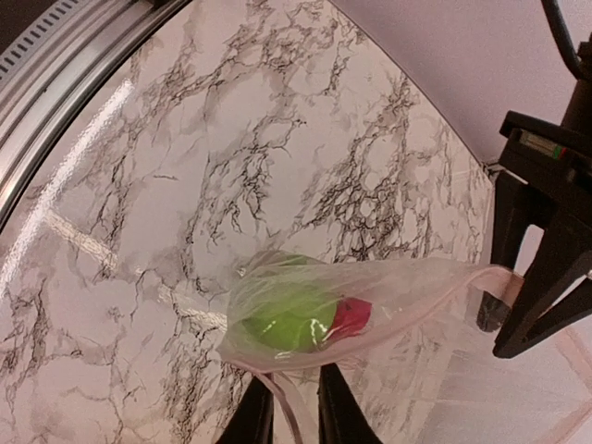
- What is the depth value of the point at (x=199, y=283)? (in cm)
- 32 cm
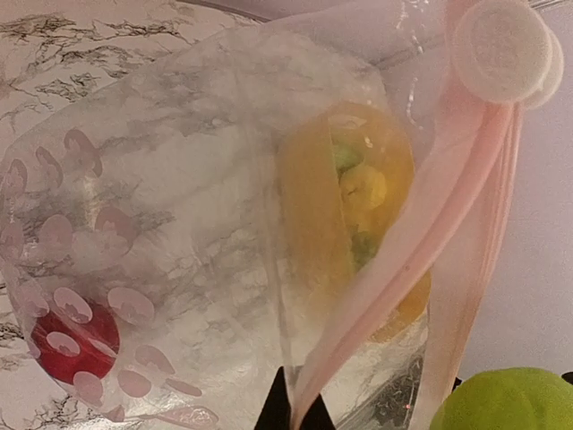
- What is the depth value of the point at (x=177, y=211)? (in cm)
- 32 cm
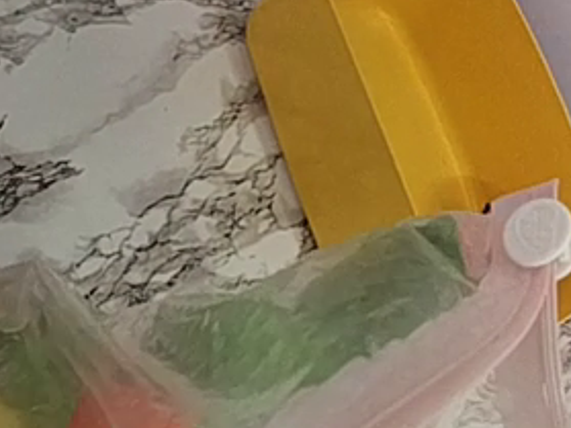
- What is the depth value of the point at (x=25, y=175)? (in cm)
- 39 cm
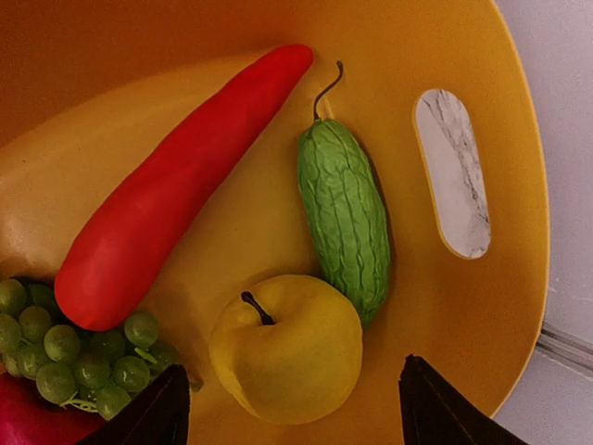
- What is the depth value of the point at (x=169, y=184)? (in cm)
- 12 cm
